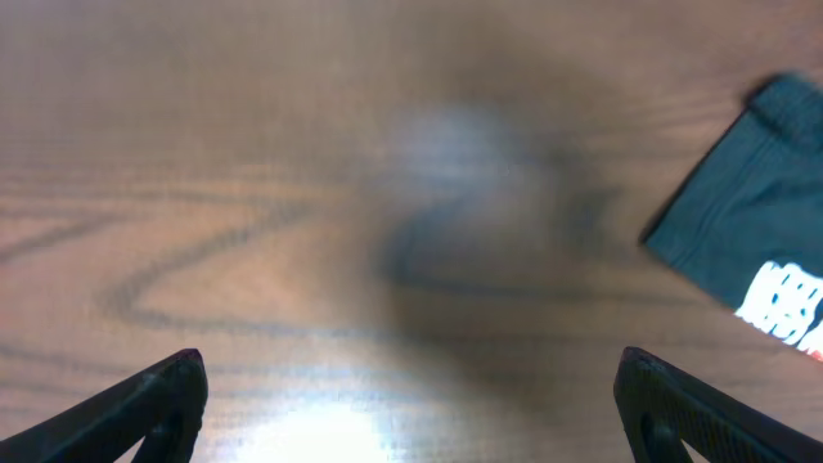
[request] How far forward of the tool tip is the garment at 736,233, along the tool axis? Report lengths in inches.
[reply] 4.2 in
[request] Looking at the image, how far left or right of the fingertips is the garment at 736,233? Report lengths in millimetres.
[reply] right by 154 mm
